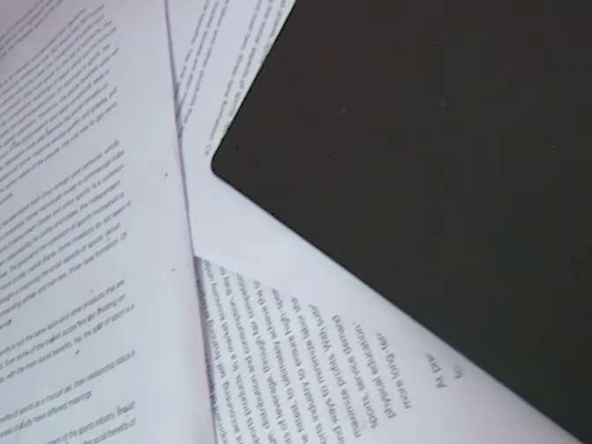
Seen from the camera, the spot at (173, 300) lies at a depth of 9.5 inches.
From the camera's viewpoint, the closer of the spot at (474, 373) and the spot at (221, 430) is the spot at (474, 373).
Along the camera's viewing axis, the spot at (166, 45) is 11.4 inches out.
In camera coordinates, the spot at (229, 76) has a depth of 10.1 inches.
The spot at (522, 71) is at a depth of 6.9 inches.
